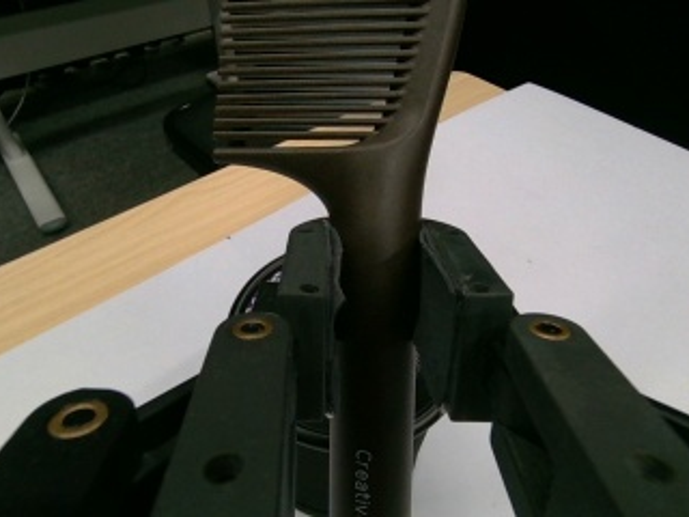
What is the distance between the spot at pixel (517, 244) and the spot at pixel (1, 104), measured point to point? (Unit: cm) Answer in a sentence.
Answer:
The straight-line distance between the spot at pixel (517, 244) and the spot at pixel (1, 104) is 175.9 centimetres.
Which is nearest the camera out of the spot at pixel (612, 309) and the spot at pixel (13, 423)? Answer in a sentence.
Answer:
Of the spot at pixel (13, 423) and the spot at pixel (612, 309), the one nearer the lens is the spot at pixel (13, 423).
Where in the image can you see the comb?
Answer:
(375, 184)
